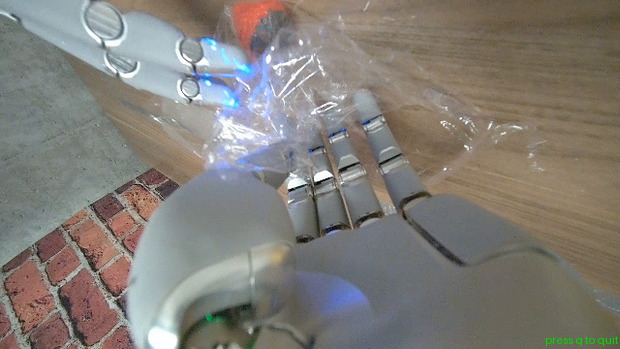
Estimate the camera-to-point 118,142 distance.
71.7 centimeters, roughly.
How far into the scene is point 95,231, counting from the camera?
Roughly 59.0 centimeters.
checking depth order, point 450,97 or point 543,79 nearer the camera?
Closer: point 543,79
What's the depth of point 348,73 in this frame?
I'd say 14.5 centimeters.
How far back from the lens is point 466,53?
That's 12.4 centimeters.
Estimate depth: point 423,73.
I'd say 14.1 centimeters.
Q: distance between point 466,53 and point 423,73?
Roughly 2.3 centimeters in a straight line.
